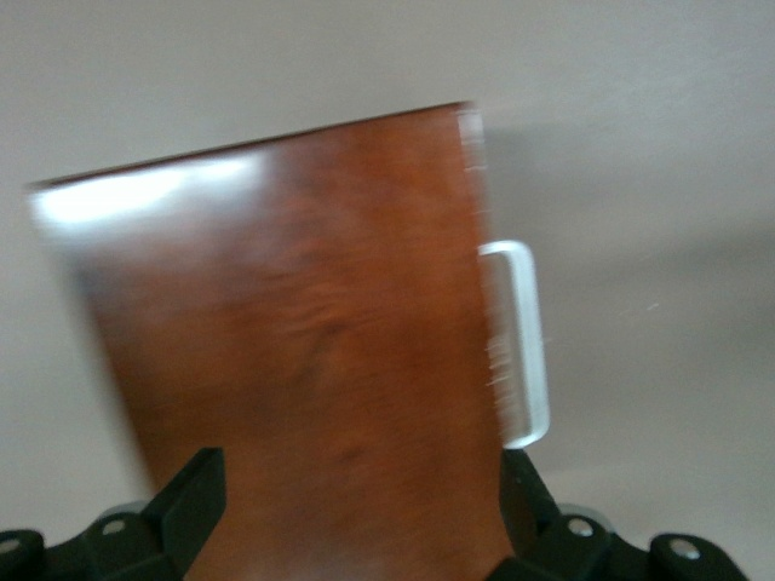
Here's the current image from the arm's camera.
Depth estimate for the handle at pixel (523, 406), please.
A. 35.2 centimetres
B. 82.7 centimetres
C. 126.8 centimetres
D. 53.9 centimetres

D.

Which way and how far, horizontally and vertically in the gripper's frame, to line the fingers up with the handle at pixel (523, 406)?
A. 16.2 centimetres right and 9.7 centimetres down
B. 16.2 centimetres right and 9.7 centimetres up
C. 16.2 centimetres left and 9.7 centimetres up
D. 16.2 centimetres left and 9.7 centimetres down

A.

